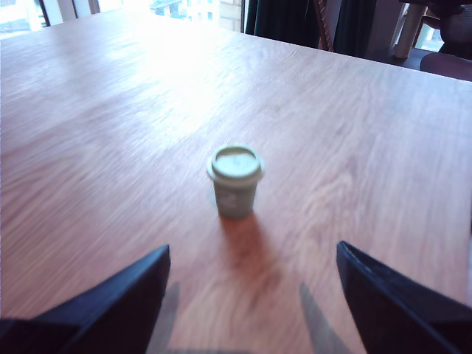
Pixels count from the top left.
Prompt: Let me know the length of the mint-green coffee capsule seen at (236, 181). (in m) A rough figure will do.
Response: 0.05 m

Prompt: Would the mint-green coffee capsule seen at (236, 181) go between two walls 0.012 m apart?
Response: No

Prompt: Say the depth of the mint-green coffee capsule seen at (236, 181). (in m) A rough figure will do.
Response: 0.20 m

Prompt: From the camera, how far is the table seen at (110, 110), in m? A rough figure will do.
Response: 0.34 m

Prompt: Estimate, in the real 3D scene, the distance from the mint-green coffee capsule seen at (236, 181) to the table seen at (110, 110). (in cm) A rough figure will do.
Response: 20 cm

